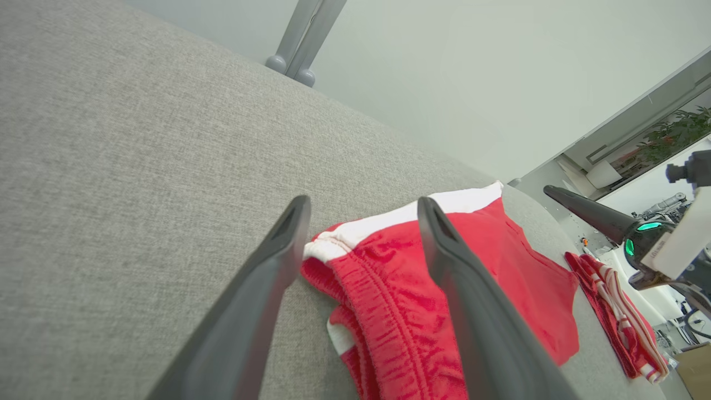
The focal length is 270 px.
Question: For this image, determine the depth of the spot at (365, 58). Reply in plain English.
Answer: Measured from the camera, the spot at (365, 58) is 58.8 cm away.

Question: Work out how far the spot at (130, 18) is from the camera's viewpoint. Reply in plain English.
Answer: From the lens, the spot at (130, 18) is about 19.5 cm away.

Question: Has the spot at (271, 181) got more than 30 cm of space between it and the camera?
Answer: no

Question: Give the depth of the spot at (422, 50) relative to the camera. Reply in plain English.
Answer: The distance from the camera to the spot at (422, 50) is 59.5 cm.

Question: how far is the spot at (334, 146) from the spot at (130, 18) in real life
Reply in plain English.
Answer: The actual distance between the spot at (130, 18) and the spot at (334, 146) is close to 18.3 cm.

